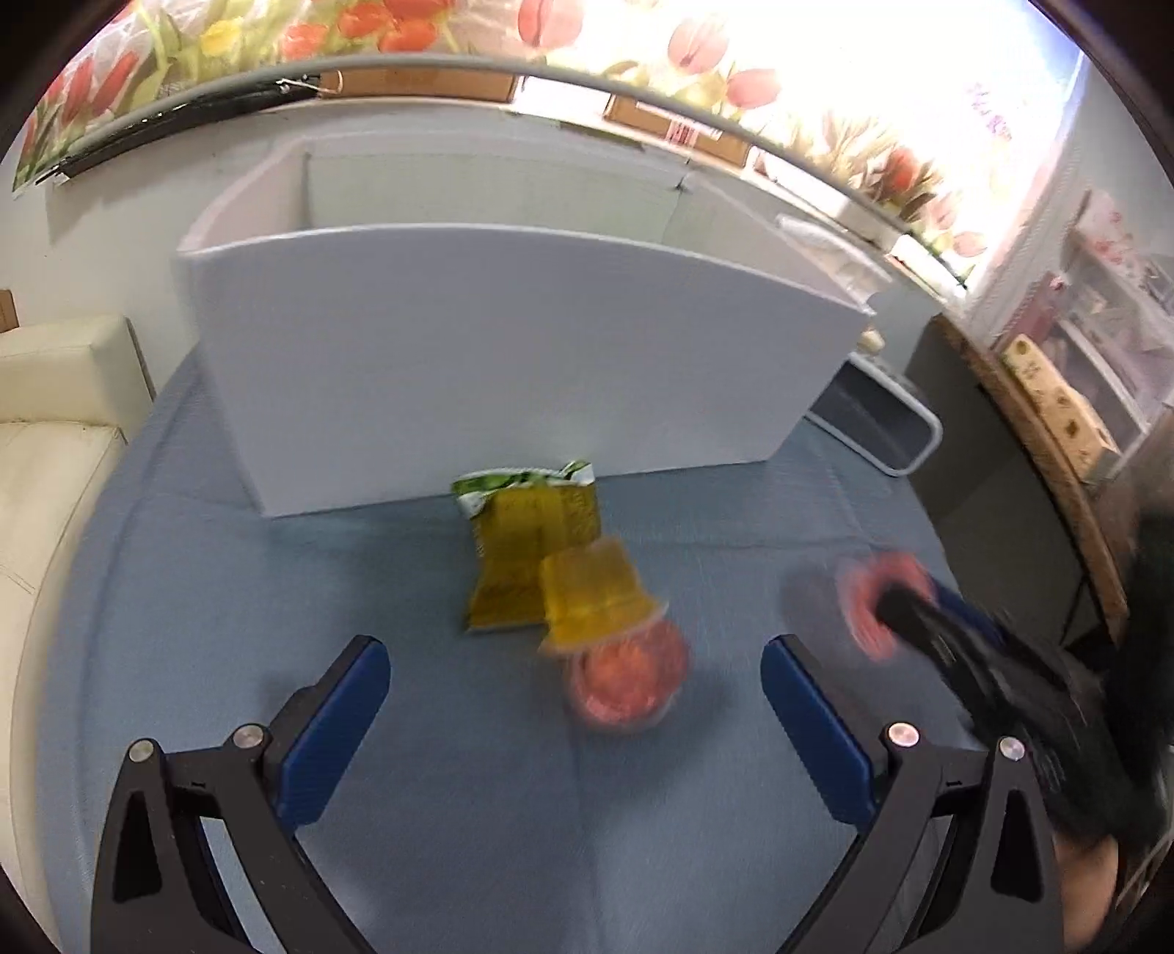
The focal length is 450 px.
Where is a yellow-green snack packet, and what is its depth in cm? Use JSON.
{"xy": [525, 551], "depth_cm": 16.3}
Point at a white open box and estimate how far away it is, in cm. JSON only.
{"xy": [499, 366], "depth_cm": 14.3}
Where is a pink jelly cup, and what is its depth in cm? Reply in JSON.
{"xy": [630, 682], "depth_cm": 14.6}
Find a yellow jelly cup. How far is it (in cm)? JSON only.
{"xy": [594, 599], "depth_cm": 14.6}
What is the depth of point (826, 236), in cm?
27.0
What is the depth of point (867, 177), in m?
0.369
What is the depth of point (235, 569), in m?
0.142
